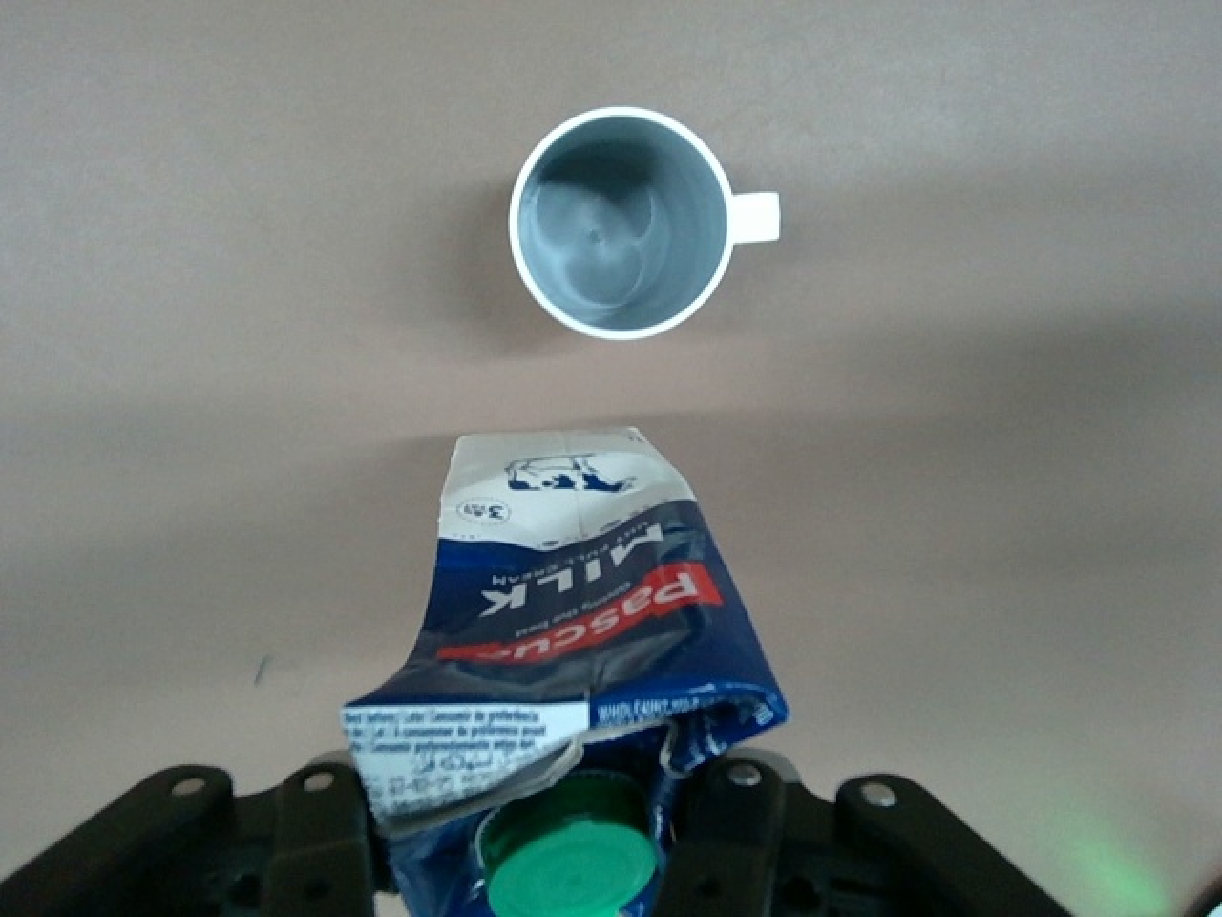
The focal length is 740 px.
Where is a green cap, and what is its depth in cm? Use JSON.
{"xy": [566, 851], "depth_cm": 10.6}
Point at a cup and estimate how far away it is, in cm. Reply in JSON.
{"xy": [631, 220], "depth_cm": 35.0}
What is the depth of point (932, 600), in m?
0.431
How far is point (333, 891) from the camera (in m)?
0.083
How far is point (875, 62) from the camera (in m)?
0.347
